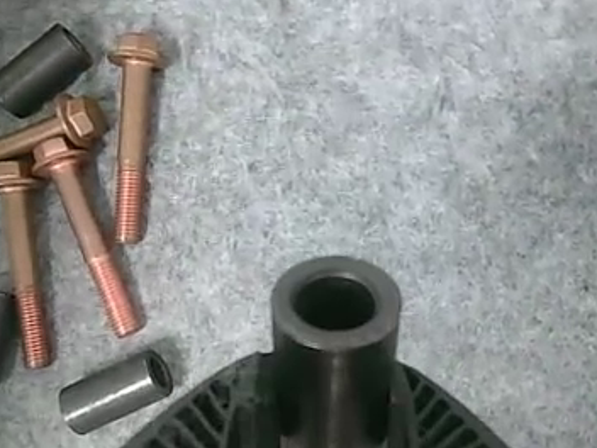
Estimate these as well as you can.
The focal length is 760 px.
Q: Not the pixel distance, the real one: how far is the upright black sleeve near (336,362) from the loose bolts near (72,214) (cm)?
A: 19.3 centimetres
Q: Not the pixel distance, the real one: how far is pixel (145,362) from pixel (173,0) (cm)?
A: 13.5 centimetres
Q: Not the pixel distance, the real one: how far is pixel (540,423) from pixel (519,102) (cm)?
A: 11.1 centimetres
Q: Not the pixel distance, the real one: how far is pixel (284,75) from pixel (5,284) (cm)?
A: 12.8 centimetres
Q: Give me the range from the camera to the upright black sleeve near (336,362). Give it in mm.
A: 110 millimetres
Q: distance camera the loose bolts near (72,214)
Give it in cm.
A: 28.2 centimetres
